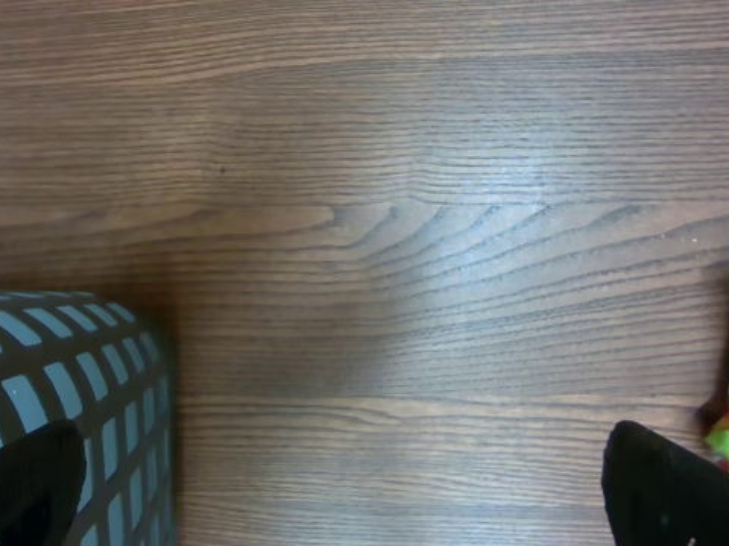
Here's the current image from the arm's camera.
Point [606, 229] has a depth from the camera of 31.0 cm.
Comparing how far point [706, 381] and point [655, 496] are from the camera, the nearer is point [655, 496].
The range from the camera to point [167, 200] is 31.3 cm.
A string stretched from point [655, 496] to point [706, 381] would measure 29.0 cm.
